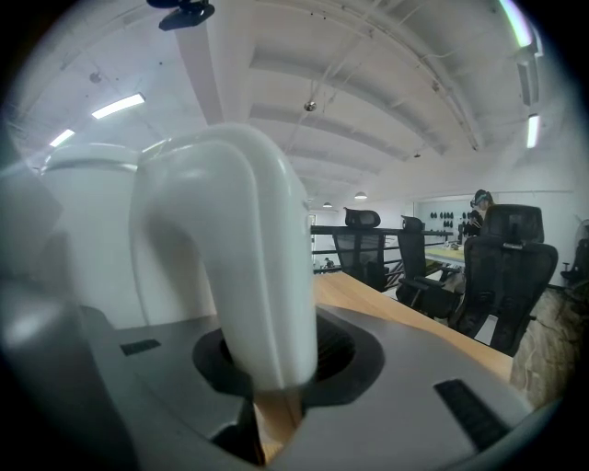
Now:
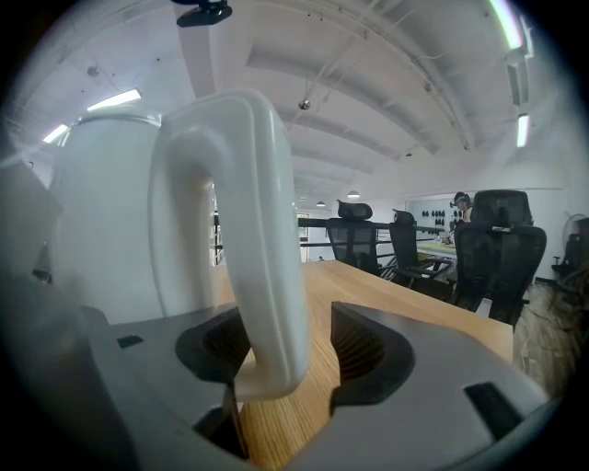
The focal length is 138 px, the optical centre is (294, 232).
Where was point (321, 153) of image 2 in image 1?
[328, 154]
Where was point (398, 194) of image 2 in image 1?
[406, 195]
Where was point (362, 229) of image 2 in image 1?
[369, 235]
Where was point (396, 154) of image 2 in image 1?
[404, 154]
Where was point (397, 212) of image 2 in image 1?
[405, 218]
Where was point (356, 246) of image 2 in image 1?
[363, 253]
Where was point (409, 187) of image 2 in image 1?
[418, 188]
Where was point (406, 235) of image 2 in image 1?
[414, 242]
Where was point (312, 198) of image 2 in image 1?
[319, 199]
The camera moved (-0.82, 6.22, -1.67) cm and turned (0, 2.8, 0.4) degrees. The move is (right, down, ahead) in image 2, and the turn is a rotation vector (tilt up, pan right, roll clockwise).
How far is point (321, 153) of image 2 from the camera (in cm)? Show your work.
Match in image 1: (328, 154)
Lens distortion: too large to triangulate
Estimated depth ≈ 465.7 cm
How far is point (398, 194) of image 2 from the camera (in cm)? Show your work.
Match in image 1: (406, 195)
Lens distortion: too large to triangulate
Estimated depth ≈ 447.8 cm
